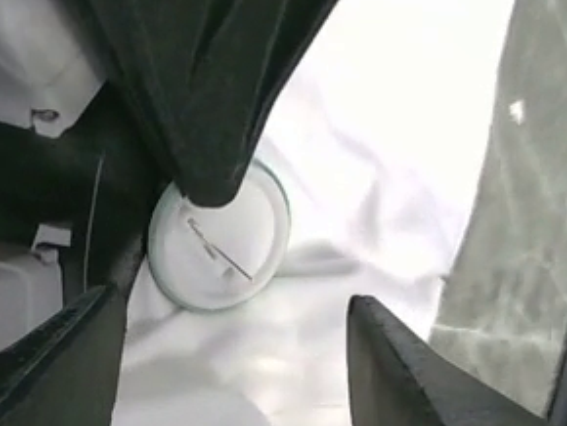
What depth would a depth sensor at the camera report for pixel (6, 286)? No need to be exact.
~0.17 m
If you measured straight from pixel (147, 213) to pixel (145, 20) with a ruler, what would you get? No need to be exact.
~0.06 m
What's the depth of pixel (147, 213) in this frame? No need to be exact.
~0.19 m
How far is pixel (112, 118) from me, looking through this camera? No need to be exact.
~0.18 m
Determine the distance from pixel (137, 266) to pixel (6, 286). No need to be exact.
~0.03 m
